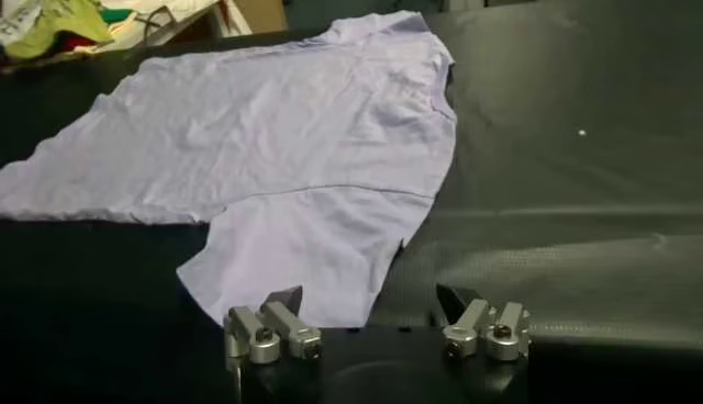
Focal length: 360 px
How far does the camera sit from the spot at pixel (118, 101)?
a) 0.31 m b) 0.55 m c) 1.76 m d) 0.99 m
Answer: b) 0.55 m
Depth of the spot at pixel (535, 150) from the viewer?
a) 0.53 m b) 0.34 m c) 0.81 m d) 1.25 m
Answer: b) 0.34 m
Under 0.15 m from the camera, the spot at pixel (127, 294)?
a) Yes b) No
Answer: b) No
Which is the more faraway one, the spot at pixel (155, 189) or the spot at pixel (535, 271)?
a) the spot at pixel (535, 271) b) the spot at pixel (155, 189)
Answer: b) the spot at pixel (155, 189)
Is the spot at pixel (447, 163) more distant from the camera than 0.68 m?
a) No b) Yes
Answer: a) No
